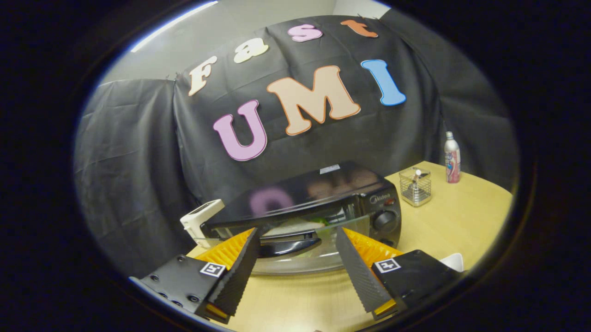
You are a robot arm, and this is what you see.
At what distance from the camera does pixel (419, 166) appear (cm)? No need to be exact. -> 58 centimetres
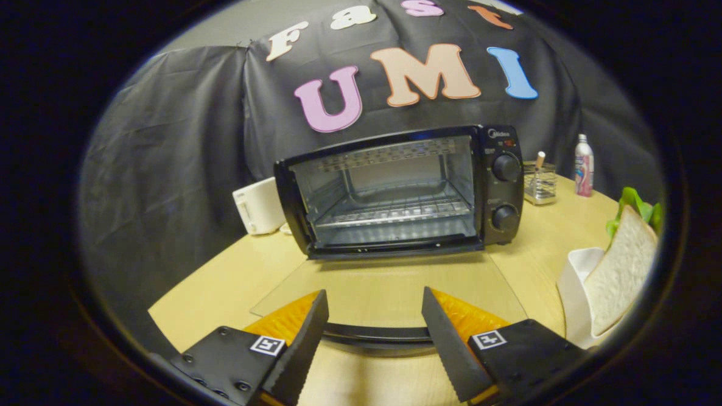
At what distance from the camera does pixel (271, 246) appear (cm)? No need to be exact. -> 46 centimetres
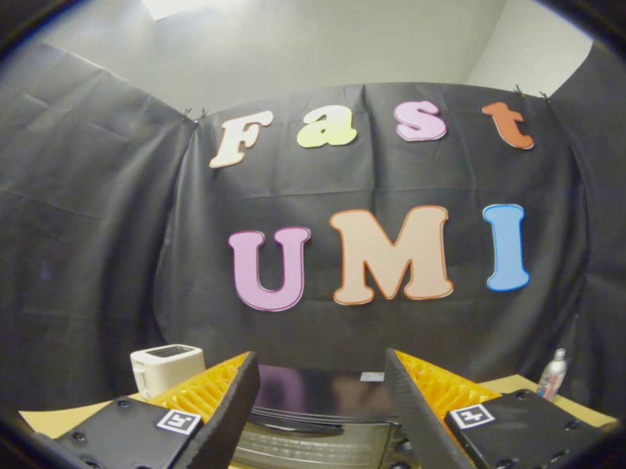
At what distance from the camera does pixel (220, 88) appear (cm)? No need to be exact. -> 152 centimetres
